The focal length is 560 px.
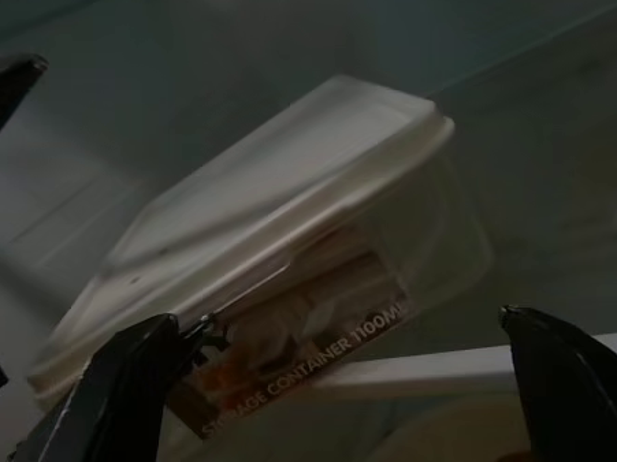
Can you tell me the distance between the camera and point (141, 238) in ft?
0.931

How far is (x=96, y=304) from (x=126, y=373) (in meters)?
0.150

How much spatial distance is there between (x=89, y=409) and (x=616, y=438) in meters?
0.069

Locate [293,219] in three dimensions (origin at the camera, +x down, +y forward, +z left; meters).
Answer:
(-0.003, 0.148, 0.004)

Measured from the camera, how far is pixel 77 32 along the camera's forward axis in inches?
13.86

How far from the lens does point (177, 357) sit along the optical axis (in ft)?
0.331

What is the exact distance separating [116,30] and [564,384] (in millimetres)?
373

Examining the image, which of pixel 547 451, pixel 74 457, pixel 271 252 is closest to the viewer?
pixel 74 457

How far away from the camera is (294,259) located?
0.148 m

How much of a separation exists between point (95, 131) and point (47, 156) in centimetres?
3.8

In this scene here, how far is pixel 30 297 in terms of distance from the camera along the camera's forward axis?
28.7cm

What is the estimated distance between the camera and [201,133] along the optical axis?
406 mm

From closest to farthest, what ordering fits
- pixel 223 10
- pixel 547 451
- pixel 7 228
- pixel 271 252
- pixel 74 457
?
1. pixel 74 457
2. pixel 547 451
3. pixel 271 252
4. pixel 7 228
5. pixel 223 10

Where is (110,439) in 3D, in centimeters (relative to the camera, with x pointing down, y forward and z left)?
(2.7, 7.0, 2.6)

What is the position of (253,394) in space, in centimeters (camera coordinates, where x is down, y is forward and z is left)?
(4.6, 15.5, 1.5)

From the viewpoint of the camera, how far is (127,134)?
361mm

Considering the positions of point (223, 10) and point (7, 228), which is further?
point (223, 10)

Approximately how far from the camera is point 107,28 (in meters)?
0.371

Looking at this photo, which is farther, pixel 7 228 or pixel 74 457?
pixel 7 228

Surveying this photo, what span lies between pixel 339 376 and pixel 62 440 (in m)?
0.098

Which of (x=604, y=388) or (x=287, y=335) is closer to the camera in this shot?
(x=604, y=388)

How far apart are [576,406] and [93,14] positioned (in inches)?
14.85

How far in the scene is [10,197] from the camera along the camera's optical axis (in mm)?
294
